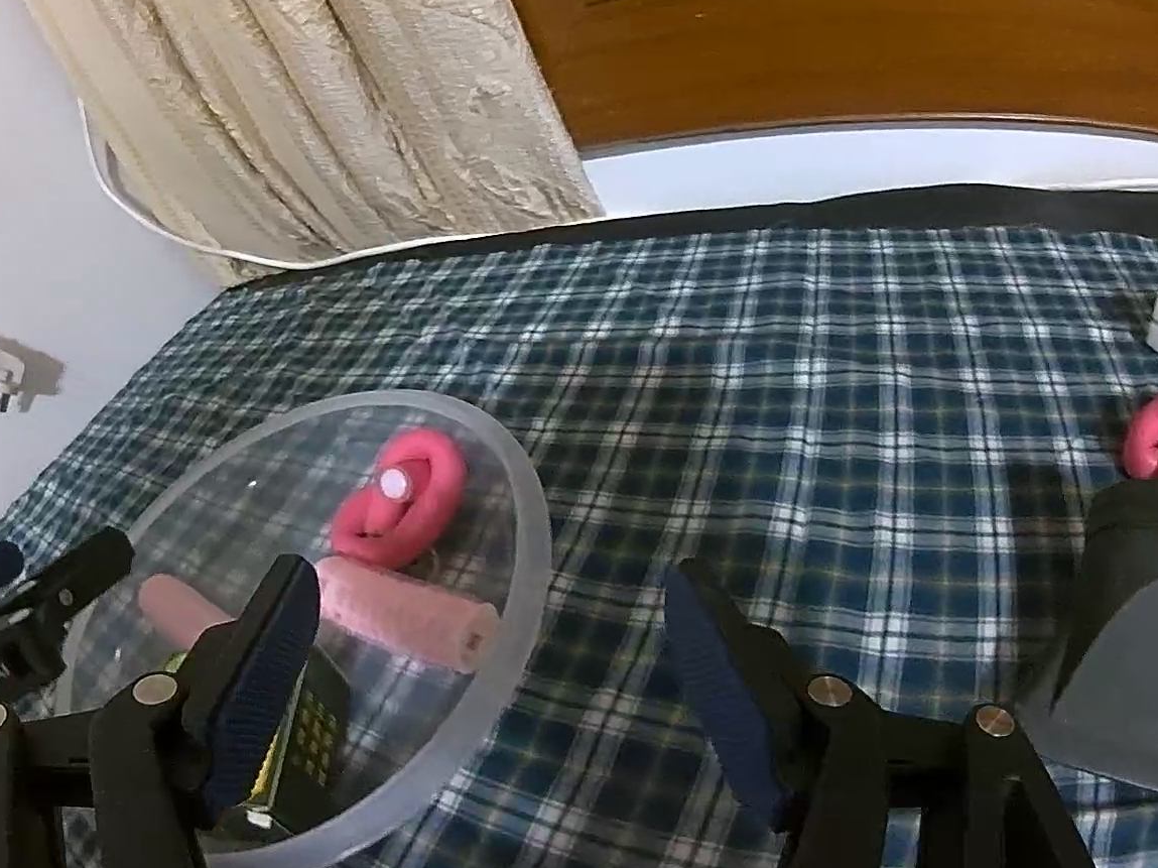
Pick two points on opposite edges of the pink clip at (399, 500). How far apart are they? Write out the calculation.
Actual size ≈ 3.3 cm
Edges: (374, 481), (442, 533)
Size in the image = √((442 − 374)² + (533 − 481)²) = 86 px
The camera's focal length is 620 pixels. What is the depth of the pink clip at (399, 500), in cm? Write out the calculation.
Distance = focal length × actual size / size in the image = 620 × 3.3 / 86 = 23.8 cm
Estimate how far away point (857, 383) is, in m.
0.224
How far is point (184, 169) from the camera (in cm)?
49.5
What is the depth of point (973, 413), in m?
0.187
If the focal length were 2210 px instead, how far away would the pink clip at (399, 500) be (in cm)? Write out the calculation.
Distance = focal length × actual size / size in the image = 2210 × 3.3 / 86 = 84.8 cm
